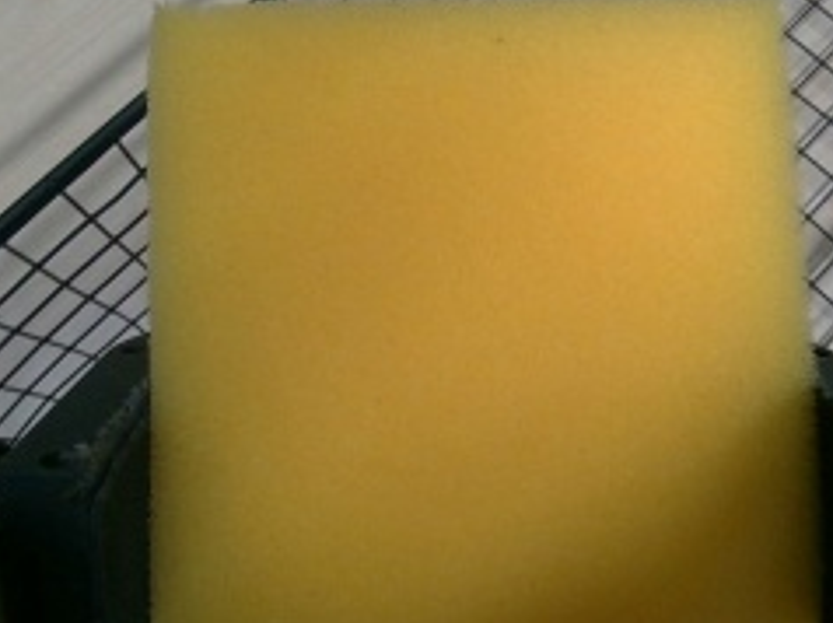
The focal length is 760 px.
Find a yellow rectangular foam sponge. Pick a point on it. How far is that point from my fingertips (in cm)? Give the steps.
Where the fingertips would meet: at (464, 365), depth ≈ 11.2 cm
Yellow rectangular foam sponge: at (484, 365), depth ≈ 7.5 cm
Forward = object depth - fingertip depth = 7.5 - 11.2 = -3.7 cm
Right of the fingertips ≈ -0.2 cm
Down from the fingertips ≈ -0.2 cm
Straight-line distance = √(forward² + right² + down²) = √((-3.7)² + (-0.2)² + (-0.2)²) = 3.7 cm
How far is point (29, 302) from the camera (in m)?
0.195
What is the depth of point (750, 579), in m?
0.076
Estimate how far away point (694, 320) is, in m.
0.076
